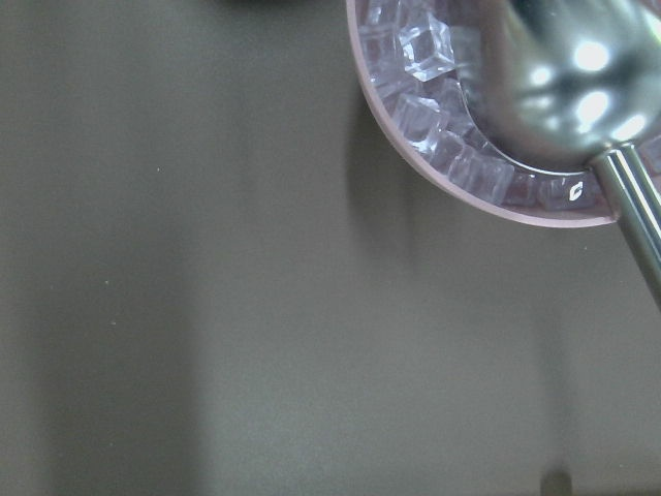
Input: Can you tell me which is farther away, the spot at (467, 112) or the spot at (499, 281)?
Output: The spot at (499, 281).
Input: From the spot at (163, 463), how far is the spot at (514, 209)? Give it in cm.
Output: 25.2 centimeters.
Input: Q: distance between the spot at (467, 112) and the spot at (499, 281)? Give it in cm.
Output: 12.2 centimeters.
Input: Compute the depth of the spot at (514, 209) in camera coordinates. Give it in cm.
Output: 22.7 centimeters.
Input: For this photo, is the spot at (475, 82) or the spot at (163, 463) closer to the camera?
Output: The spot at (475, 82).
